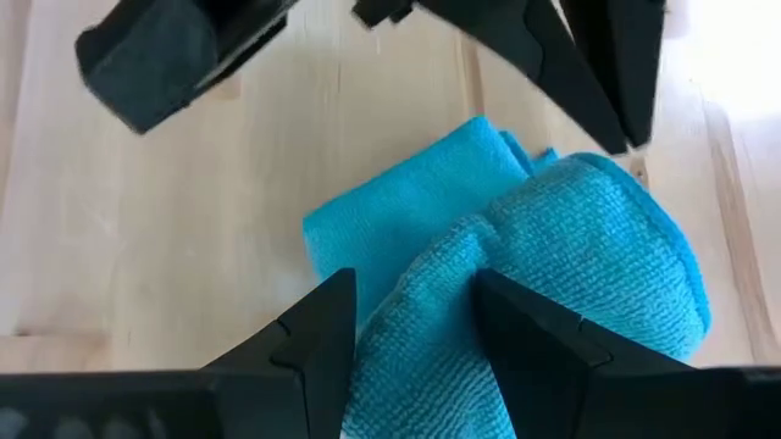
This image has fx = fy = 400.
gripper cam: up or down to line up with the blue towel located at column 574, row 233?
Up.

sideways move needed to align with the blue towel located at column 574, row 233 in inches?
Right: 1.5 inches.

